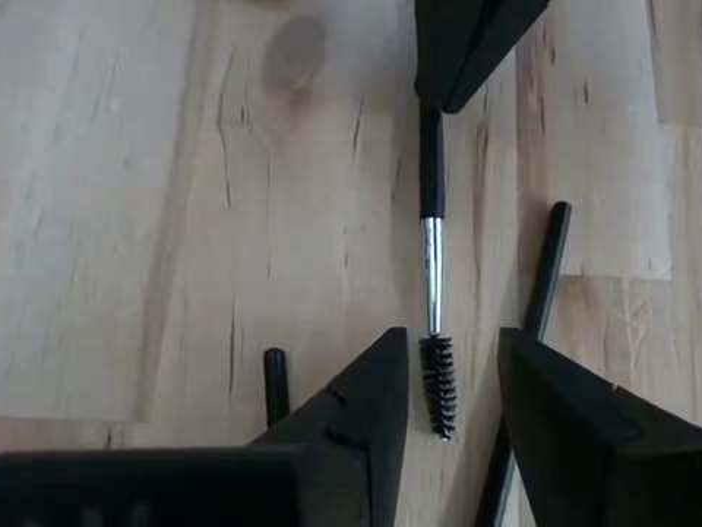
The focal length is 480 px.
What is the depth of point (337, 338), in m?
0.118
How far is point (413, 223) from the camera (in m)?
0.128
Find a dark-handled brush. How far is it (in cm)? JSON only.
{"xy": [433, 344], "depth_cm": 11.9}
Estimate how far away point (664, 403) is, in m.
0.122
